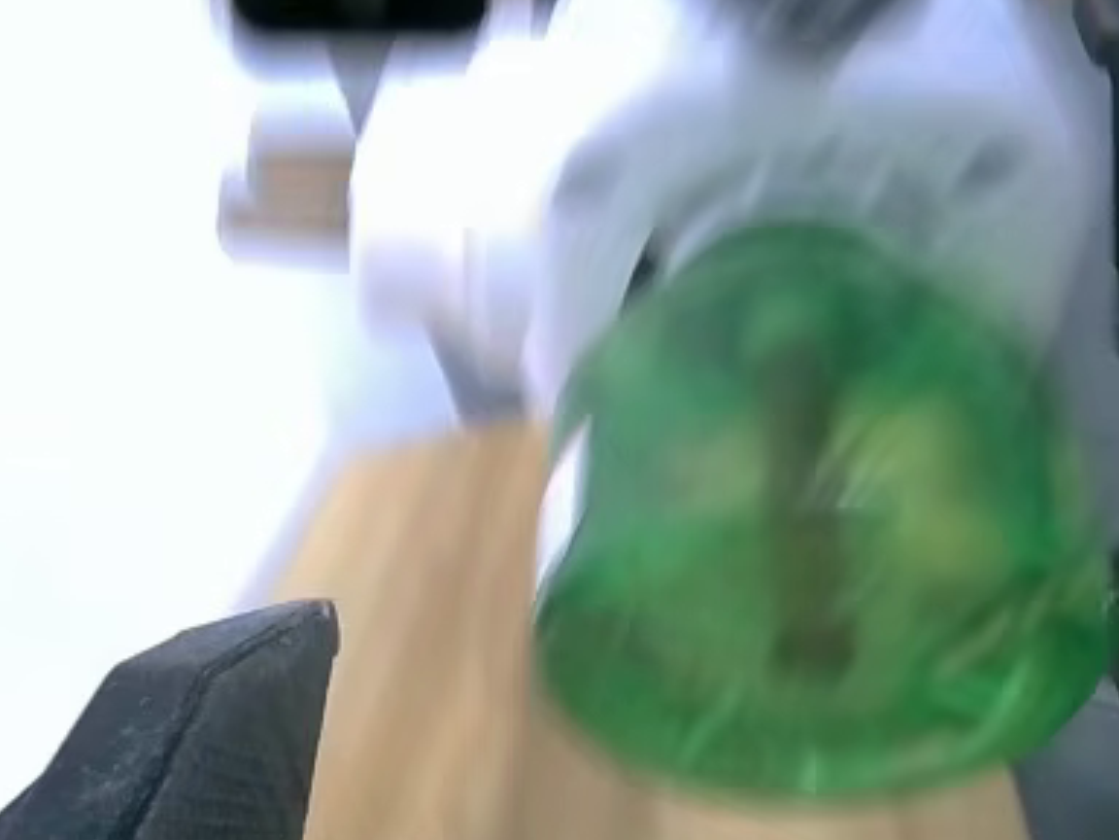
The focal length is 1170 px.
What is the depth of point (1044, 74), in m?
0.113
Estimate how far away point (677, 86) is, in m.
0.109
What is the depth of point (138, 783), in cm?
6.7
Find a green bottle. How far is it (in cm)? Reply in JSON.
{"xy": [756, 643], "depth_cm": 9.7}
